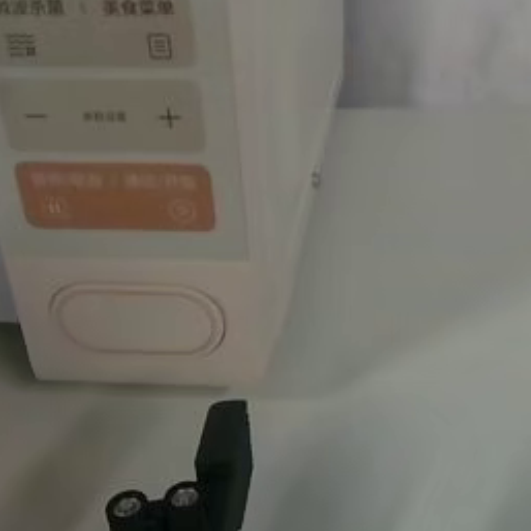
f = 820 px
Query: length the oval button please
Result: 0.056m
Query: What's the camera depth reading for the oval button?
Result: 0.265m
